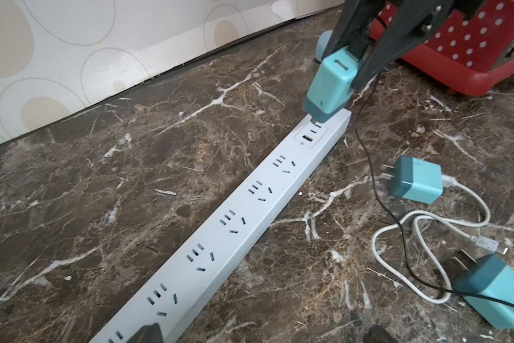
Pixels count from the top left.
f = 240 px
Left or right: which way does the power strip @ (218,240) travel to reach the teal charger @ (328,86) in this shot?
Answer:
Right
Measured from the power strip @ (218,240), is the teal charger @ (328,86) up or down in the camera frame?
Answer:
Up
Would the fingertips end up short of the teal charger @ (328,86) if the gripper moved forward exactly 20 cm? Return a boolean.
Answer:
False
